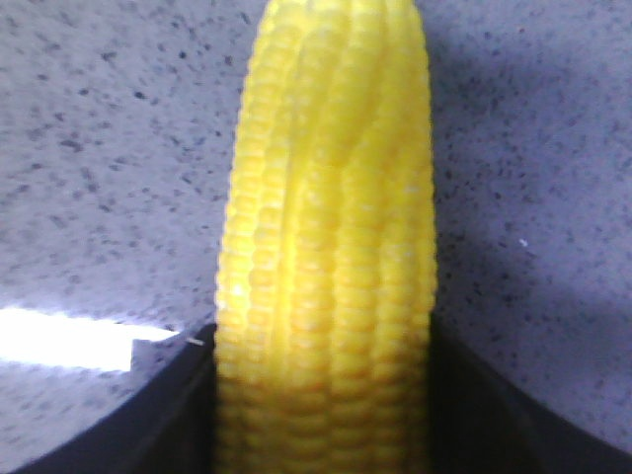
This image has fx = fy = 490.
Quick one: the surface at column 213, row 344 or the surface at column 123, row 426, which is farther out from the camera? the surface at column 213, row 344
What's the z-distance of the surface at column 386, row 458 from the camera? 9.3 cm
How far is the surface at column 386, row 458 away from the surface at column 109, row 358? 8.8 cm
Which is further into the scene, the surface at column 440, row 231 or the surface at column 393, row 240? the surface at column 440, row 231
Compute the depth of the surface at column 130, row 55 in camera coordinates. 14.4 cm
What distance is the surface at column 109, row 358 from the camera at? 14.2 cm
